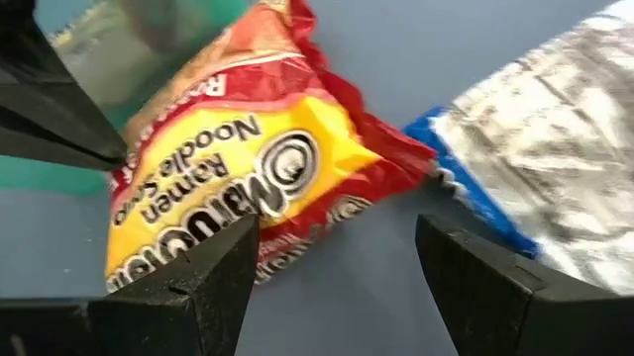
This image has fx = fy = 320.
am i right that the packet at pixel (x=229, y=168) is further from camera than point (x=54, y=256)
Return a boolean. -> false
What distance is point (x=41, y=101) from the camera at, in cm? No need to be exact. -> 11 cm
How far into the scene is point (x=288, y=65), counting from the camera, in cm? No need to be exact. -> 11 cm
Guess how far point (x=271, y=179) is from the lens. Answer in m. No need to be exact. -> 0.11 m
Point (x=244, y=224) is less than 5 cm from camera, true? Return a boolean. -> false
